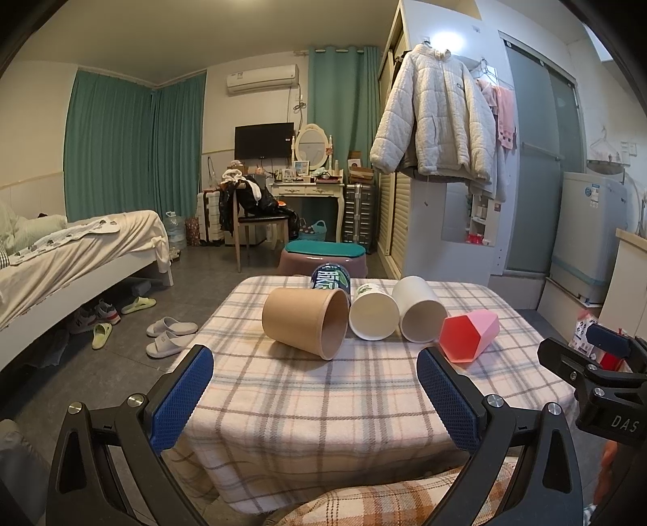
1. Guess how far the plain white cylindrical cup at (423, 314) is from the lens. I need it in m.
0.314 m
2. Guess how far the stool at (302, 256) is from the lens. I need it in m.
0.889 m
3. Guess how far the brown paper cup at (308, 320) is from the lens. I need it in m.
0.279 m
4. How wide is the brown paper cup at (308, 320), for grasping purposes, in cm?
7.4 cm
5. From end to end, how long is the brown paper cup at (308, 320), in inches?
4.6 in
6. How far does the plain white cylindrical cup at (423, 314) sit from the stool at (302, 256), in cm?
61.9 cm
